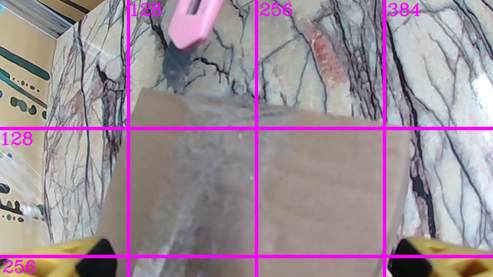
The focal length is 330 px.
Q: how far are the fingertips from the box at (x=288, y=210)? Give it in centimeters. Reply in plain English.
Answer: Approximately 2.4 centimeters.
